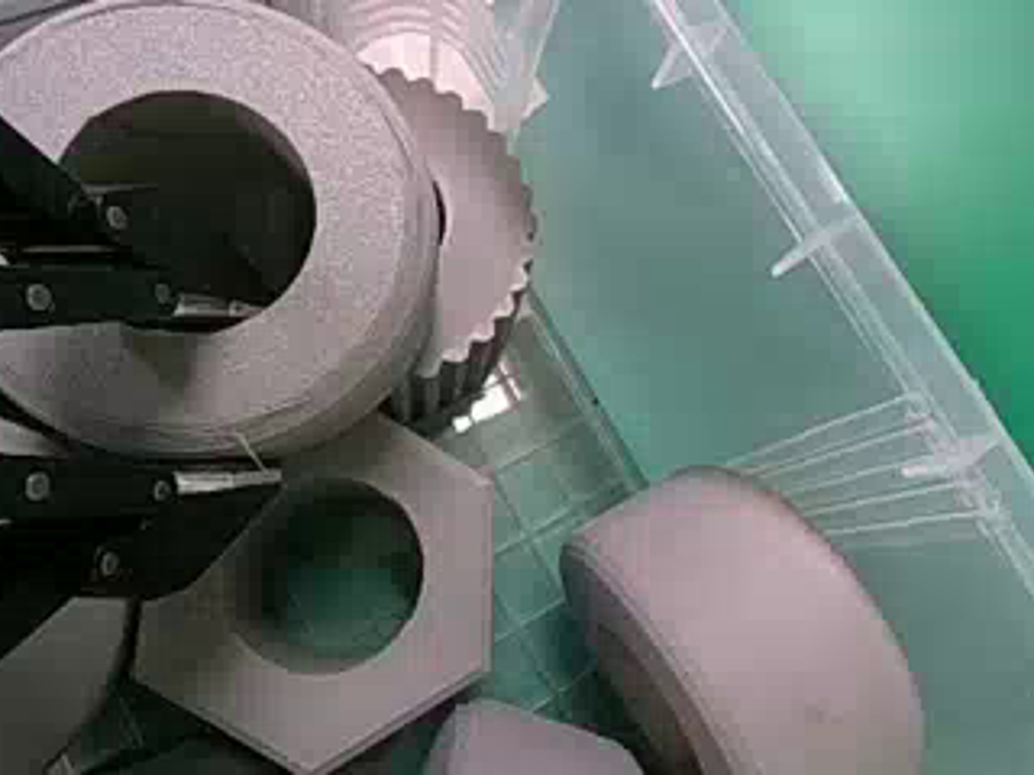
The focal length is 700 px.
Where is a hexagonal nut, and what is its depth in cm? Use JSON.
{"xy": [308, 708], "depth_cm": 16.9}
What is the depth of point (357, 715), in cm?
17.0
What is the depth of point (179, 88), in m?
0.136
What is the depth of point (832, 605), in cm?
15.2
